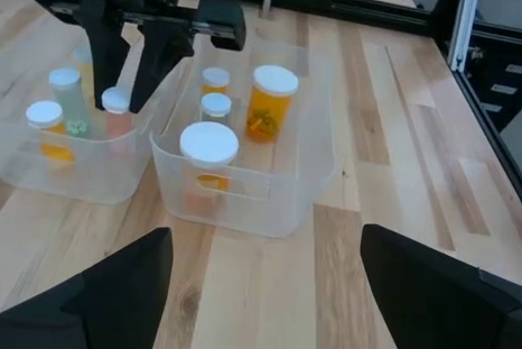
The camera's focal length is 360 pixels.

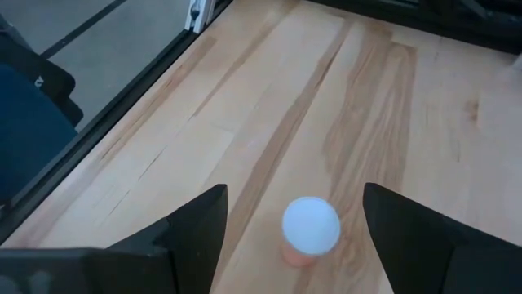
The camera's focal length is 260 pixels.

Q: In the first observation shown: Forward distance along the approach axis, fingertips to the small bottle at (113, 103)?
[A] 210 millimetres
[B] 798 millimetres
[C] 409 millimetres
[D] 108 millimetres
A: A
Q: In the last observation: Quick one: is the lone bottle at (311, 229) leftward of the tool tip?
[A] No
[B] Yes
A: A
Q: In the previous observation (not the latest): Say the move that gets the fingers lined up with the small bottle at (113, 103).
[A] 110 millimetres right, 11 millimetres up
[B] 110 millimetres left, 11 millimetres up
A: B
